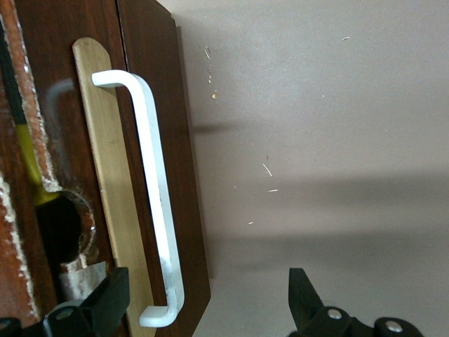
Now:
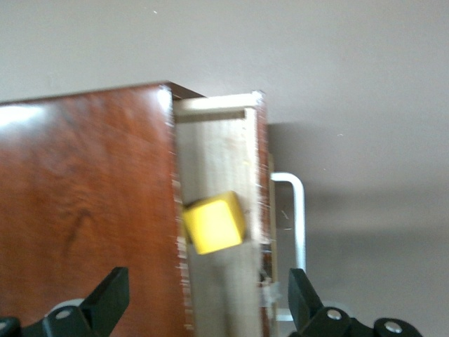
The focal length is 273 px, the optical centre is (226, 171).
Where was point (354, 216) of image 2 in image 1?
[370, 166]
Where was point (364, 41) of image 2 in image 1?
out of view
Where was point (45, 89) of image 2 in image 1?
out of view
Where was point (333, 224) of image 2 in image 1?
[338, 180]
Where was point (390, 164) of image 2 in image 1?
[427, 78]
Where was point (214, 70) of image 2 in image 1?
out of view
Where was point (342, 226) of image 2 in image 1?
[352, 182]
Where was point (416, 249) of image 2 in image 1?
out of view
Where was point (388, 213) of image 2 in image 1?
[424, 157]
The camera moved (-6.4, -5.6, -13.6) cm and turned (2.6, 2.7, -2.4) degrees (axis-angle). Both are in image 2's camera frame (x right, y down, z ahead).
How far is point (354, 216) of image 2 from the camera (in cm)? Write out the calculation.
Match in image 1: (370, 166)
Lens distortion: small
With the camera's turn undone = (370, 166) rotated by (-2.6, -2.7, 2.4) degrees = (354, 184)
Disparity in y = 184 - 216 = -32 px
Pixels from centre = 184 - 171 = 13 px
Depth = (focal length × move down - pixels from centre × move ahead) / disparity = (273 × (-5.6) - 13 × (-13.6)) / (-32) = (-1528.8 - (-176.8)) / (-32) = -1352 / (-32) = 42.2 cm
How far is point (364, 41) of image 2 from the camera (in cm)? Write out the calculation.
Match in image 1: out of view, so can't triangulate
Depth ≈ 37.9 cm
